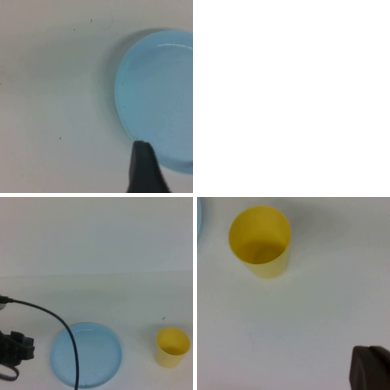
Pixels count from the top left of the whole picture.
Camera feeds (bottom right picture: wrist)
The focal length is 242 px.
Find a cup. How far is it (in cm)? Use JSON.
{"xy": [259, 239], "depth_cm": 36.8}
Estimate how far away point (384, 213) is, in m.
0.383
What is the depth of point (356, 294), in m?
0.359
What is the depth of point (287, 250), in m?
0.307
